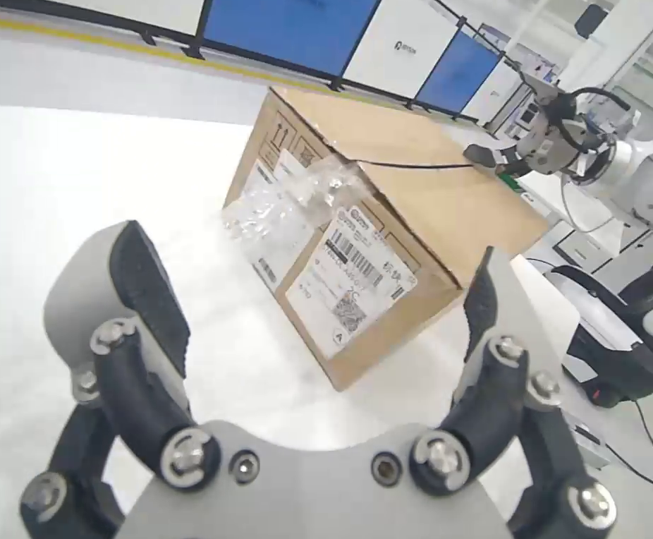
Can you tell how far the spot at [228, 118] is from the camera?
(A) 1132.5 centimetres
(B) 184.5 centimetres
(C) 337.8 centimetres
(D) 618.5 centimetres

B

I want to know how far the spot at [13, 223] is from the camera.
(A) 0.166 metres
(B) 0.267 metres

B

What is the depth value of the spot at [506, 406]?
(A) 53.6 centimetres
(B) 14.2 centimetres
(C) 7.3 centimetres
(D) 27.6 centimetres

C

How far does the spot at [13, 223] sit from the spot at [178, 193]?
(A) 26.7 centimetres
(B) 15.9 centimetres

B

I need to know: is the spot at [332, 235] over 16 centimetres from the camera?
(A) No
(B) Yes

B

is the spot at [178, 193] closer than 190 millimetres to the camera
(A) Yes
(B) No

B

